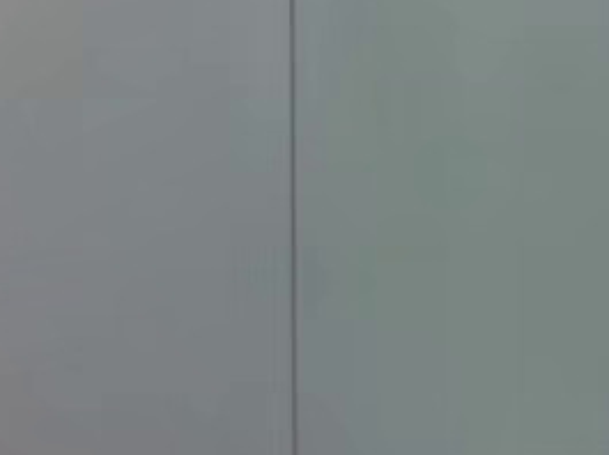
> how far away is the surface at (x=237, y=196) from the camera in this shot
Approx. 55.5 cm.
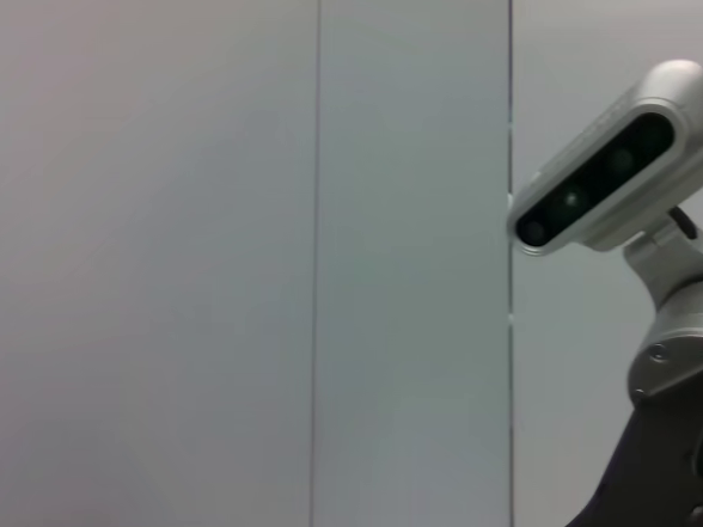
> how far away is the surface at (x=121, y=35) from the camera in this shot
Approx. 42.7 cm.
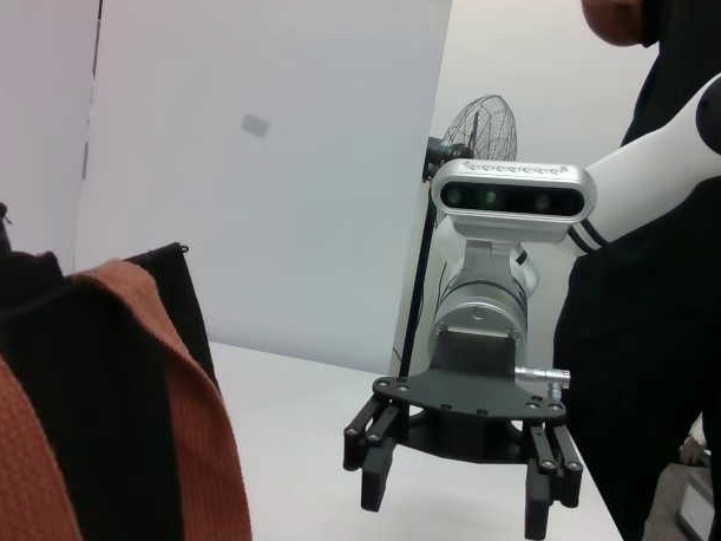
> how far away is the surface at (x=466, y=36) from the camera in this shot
Approx. 222.1 cm.
